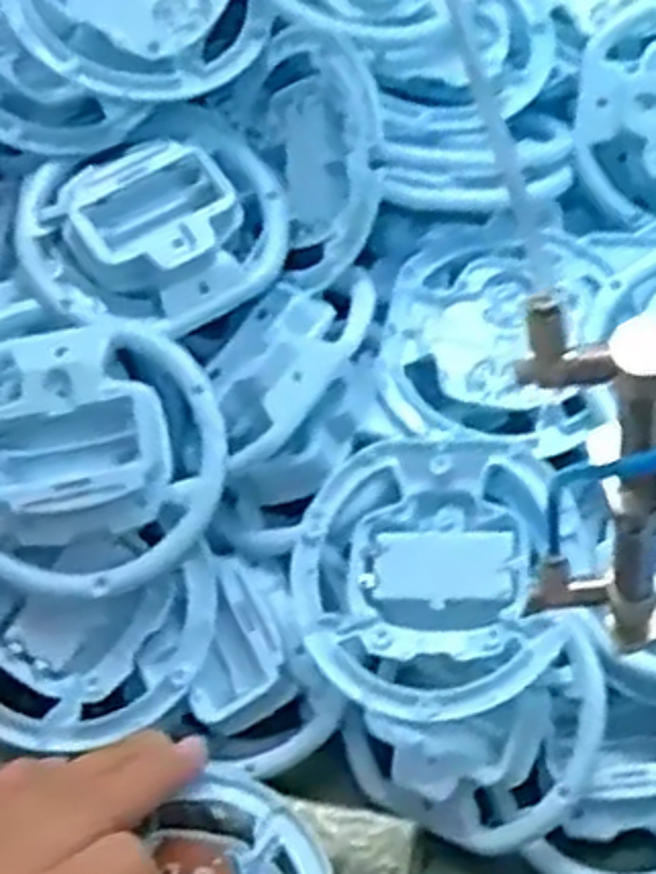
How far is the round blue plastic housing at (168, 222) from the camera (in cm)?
50.6
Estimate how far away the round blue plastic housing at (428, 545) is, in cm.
46.6
